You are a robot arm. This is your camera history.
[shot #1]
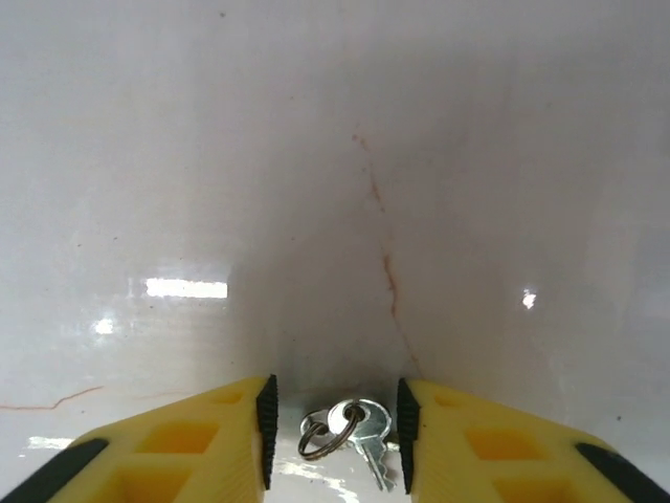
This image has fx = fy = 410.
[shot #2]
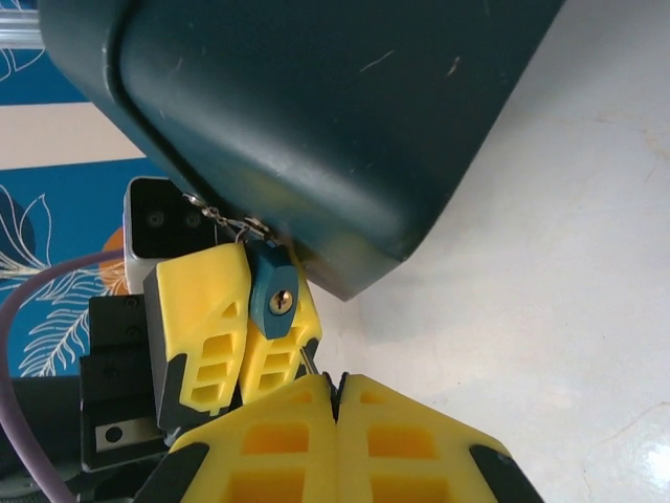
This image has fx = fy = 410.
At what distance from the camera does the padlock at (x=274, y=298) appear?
Maybe 13.0 centimetres.
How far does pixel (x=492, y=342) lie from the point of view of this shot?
It's about 23.6 centimetres away.
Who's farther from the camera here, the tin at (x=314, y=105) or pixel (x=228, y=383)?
Pixel (x=228, y=383) is the more distant one.
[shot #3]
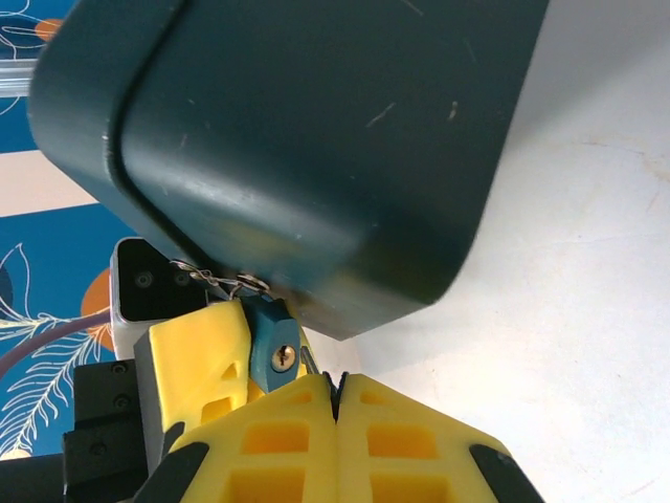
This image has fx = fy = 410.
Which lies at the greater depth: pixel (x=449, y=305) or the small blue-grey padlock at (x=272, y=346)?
That's pixel (x=449, y=305).
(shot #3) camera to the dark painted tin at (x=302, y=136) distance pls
The camera is 6.6 centimetres from the dark painted tin at (x=302, y=136).
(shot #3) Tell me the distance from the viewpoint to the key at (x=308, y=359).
That's 13.6 centimetres.
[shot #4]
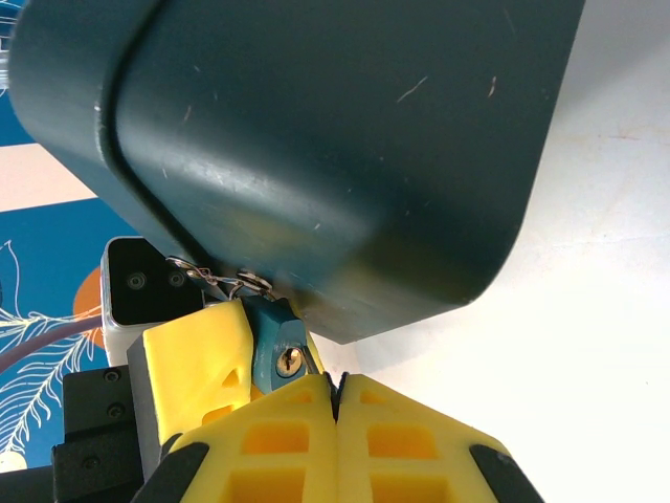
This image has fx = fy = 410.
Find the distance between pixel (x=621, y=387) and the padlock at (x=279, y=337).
13.5 centimetres
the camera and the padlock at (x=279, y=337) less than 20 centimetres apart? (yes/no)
yes
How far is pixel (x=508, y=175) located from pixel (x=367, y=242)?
Just about 2.3 centimetres.
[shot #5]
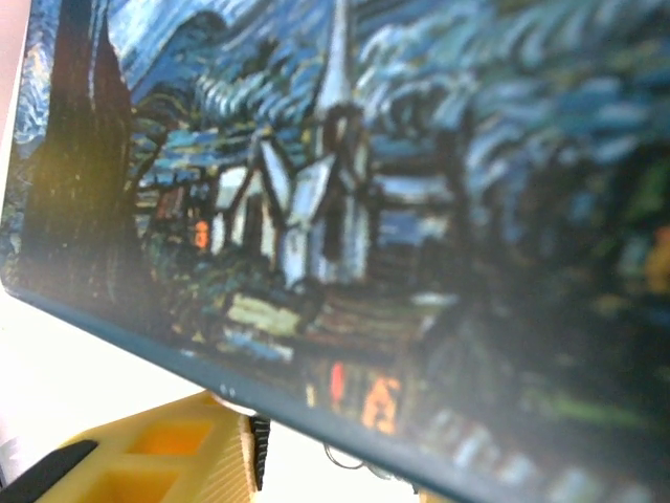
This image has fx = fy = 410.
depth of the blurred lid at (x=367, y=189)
Around 2.8 centimetres.
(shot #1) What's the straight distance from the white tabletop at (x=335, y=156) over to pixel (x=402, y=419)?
The distance is about 5.9 centimetres.
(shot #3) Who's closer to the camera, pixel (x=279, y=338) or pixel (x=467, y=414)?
That's pixel (x=279, y=338).
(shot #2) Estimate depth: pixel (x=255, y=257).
It's roughly 12.8 centimetres from the lens.
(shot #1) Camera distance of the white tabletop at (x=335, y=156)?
7.7 centimetres, roughly.
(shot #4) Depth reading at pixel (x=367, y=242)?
6.5 centimetres.
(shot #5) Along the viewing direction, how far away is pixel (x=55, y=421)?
Roughly 26.3 centimetres.
